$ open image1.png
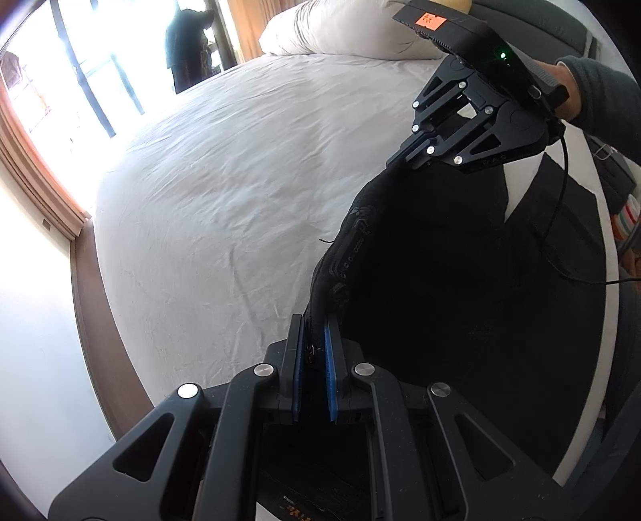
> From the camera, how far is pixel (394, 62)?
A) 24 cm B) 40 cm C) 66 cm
C)
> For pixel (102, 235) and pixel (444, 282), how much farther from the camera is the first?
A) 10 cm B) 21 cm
A)
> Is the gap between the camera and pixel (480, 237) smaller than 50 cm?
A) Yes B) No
A)
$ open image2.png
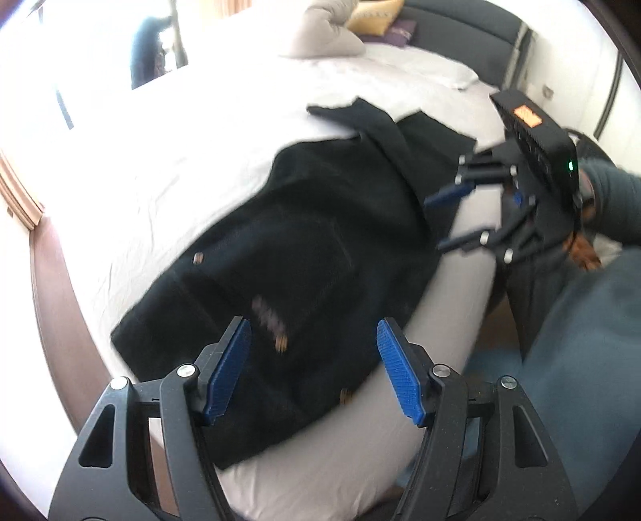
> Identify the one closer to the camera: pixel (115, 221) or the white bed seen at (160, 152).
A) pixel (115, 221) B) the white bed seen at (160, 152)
A)
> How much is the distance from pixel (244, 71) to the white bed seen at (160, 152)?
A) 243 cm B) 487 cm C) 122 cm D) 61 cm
D)
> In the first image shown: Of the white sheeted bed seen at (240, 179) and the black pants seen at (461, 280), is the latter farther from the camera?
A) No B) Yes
A)
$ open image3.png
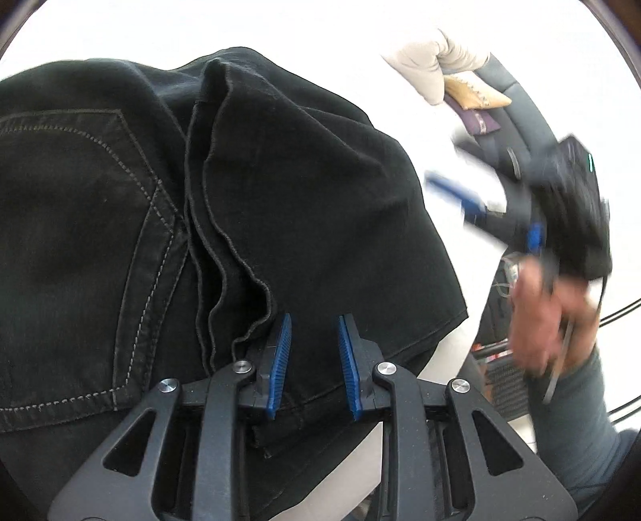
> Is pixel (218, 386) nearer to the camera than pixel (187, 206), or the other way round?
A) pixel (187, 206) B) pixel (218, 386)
B)
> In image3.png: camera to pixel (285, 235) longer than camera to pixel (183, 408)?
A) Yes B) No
A)
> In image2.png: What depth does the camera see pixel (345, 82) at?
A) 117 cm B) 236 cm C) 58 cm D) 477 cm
C)
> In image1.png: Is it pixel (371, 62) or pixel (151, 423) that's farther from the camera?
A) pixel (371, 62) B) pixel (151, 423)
A)
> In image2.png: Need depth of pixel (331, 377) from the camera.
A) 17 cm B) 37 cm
A)
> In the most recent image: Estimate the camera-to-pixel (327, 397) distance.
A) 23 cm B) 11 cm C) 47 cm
B)
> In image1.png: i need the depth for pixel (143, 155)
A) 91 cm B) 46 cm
B)
